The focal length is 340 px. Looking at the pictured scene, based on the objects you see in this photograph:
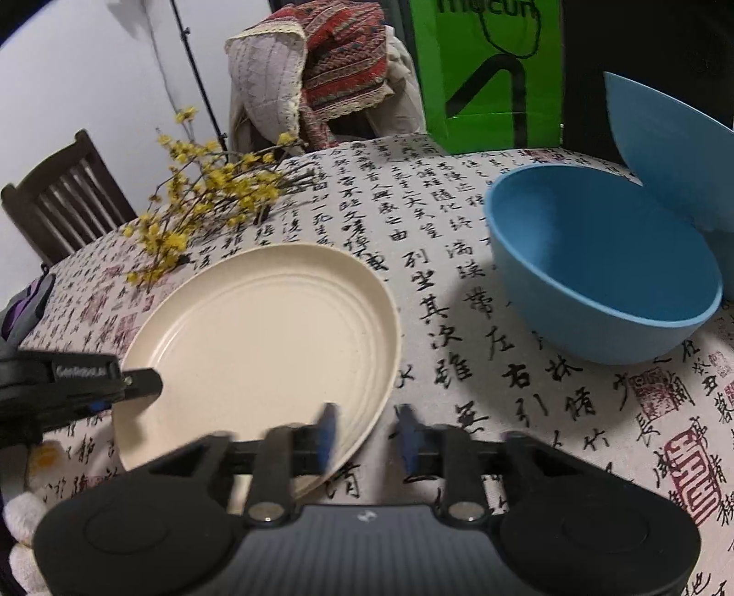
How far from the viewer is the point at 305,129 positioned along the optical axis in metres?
0.671

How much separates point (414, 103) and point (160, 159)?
1.131 meters

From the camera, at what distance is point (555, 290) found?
12.6 centimetres

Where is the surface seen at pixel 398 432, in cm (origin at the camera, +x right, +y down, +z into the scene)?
(1.6, 5.4, 17.7)

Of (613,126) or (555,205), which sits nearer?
(613,126)

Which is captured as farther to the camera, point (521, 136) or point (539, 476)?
point (521, 136)

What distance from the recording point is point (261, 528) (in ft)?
0.172

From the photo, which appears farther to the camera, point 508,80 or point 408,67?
point 408,67

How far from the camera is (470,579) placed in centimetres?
3.9

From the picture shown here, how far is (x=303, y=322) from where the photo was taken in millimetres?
212

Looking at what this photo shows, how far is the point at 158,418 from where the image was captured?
182mm

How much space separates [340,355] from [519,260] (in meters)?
0.108

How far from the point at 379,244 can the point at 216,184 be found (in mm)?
194

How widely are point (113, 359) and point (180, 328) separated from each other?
8.1cm

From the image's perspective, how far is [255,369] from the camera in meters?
0.198

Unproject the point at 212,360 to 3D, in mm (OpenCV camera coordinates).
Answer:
(-102, 19, 207)

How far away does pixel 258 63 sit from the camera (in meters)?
0.645
